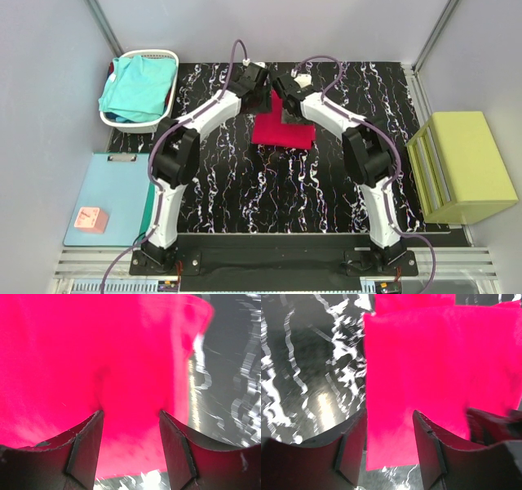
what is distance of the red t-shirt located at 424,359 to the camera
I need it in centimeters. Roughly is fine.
The depth of the red t-shirt located at 424,359 is 20 centimeters.
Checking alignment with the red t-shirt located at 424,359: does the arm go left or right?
The side of the gripper that the red t-shirt located at 424,359 is on is the right.
